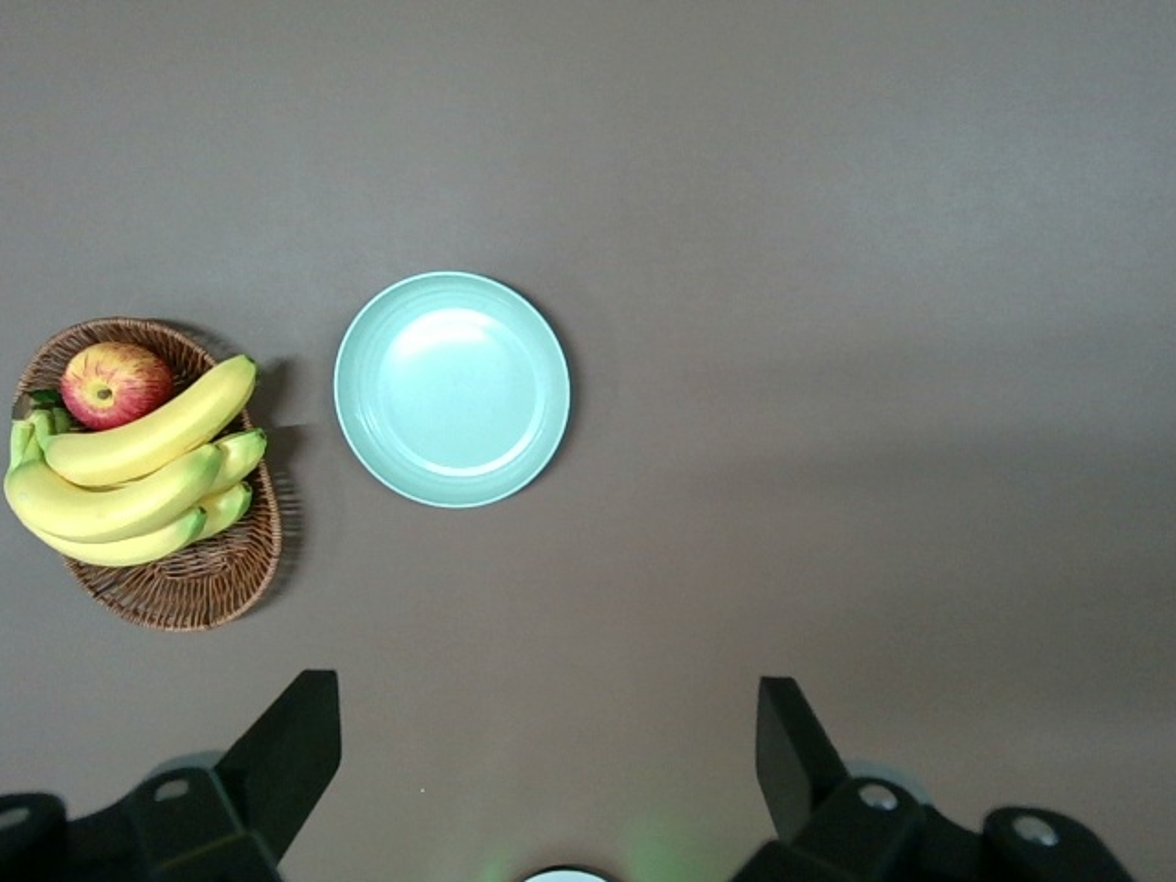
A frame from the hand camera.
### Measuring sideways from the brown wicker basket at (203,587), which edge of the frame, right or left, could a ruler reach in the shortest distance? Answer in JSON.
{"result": "left"}

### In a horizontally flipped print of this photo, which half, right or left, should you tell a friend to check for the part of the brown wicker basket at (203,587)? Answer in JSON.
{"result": "right"}

